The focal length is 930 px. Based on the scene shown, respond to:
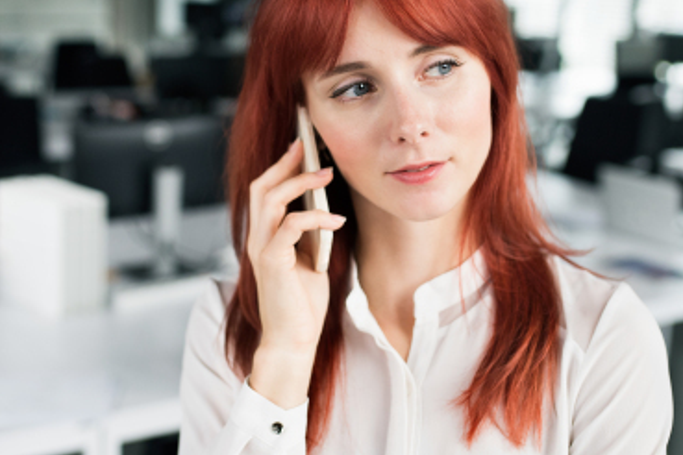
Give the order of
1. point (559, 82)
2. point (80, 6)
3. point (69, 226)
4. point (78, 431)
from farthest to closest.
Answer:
point (80, 6) → point (559, 82) → point (69, 226) → point (78, 431)

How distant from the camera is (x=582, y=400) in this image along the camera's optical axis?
1273mm

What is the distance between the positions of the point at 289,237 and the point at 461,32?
0.35 m

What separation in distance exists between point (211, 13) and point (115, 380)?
8.71m

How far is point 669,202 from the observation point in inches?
122

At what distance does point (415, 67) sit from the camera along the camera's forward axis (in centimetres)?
120

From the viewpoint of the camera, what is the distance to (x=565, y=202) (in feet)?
12.0

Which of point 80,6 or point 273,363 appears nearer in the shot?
point 273,363

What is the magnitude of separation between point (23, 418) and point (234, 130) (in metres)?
0.79

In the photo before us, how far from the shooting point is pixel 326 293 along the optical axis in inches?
51.1

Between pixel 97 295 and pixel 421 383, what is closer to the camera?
pixel 421 383

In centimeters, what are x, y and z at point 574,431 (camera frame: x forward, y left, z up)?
(128, -32, -28)

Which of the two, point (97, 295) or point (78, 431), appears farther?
point (97, 295)

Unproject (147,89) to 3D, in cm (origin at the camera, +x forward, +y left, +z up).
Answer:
(673, 142, 101)

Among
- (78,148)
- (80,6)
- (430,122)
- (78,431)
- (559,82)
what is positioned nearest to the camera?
(430,122)

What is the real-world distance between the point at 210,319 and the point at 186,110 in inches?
166

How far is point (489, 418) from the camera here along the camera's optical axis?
129 cm

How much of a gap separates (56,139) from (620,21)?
26.7 ft

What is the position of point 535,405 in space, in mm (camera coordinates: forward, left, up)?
(1277, -263, -242)

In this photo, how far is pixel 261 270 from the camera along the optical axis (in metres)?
1.25

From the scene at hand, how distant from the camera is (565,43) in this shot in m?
11.9

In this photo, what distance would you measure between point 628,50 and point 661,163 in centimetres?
313

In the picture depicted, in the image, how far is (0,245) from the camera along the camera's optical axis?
2471 millimetres
